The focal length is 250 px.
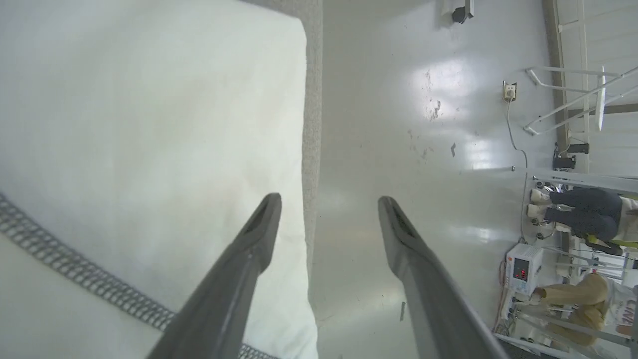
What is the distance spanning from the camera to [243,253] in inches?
3.03

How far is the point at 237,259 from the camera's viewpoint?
0.245 ft

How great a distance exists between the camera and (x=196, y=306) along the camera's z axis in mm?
60
